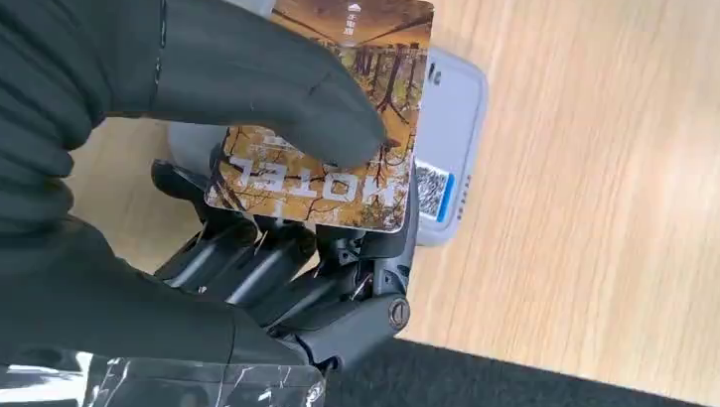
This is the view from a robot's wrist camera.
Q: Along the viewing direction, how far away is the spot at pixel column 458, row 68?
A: 198 millimeters
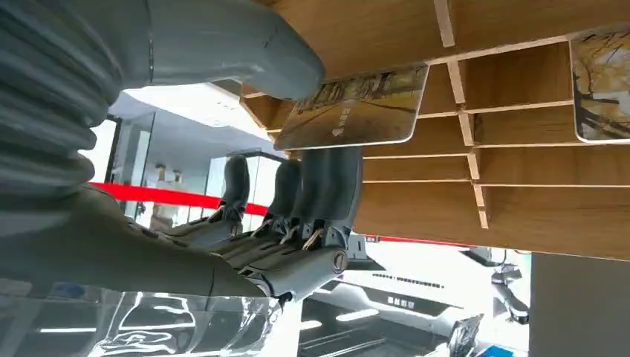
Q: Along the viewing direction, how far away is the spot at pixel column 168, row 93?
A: 272 millimeters
